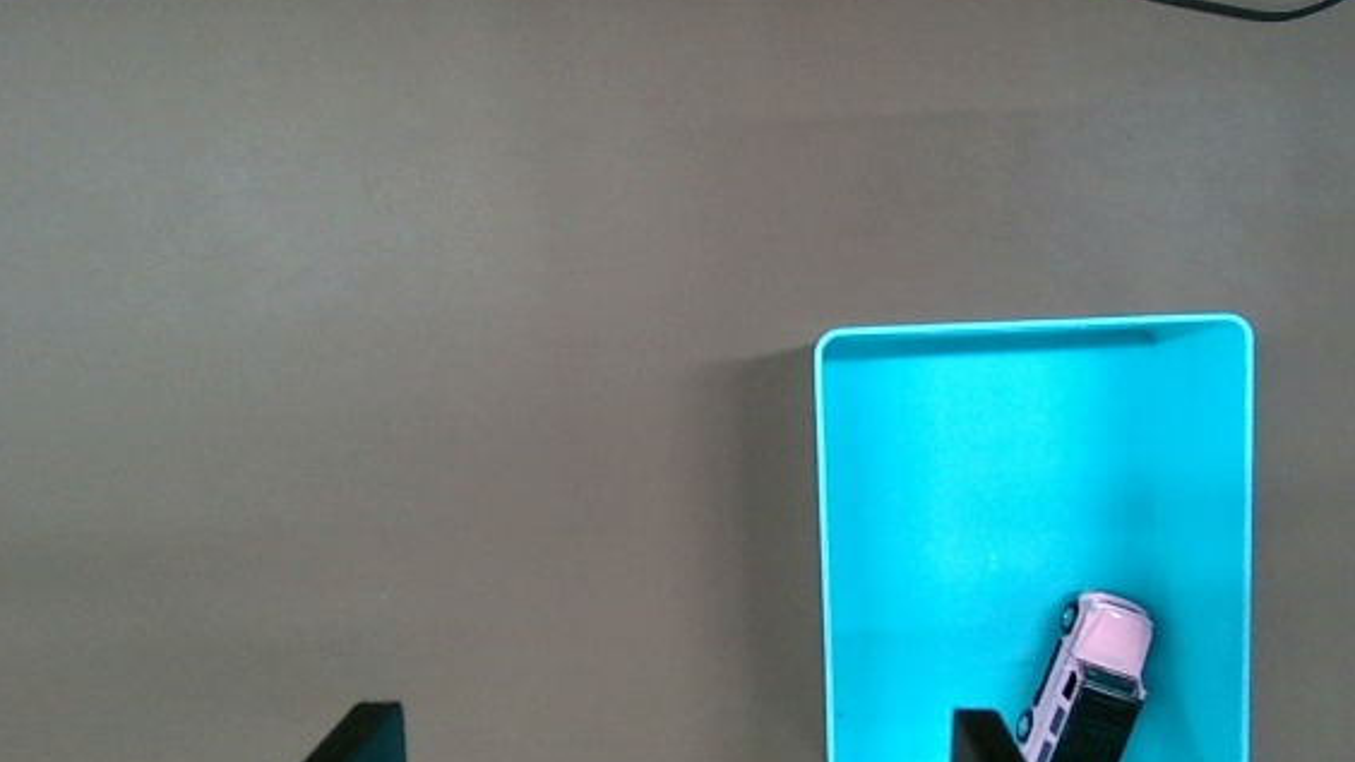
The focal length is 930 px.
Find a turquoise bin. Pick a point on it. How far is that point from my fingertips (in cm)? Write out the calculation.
Where the fingertips would meet: pixel (687, 729), depth ≈ 16.4 cm
Turquoise bin: pixel (1012, 469), depth ≈ 57.0 cm
Ahead = object depth − fingertip depth = 57.0 − 16.4 = 40.6 cm
Right of the fingertips ≈ 17.3 cm
Down from the fingertips ≈ -1.1 cm
Distance = √(ahead² + right² + down²) = √(40.6² + 17.3² + (-1.1)²) = 44.1 cm
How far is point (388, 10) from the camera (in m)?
0.549
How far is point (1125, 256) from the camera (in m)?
0.562
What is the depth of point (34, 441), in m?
0.564
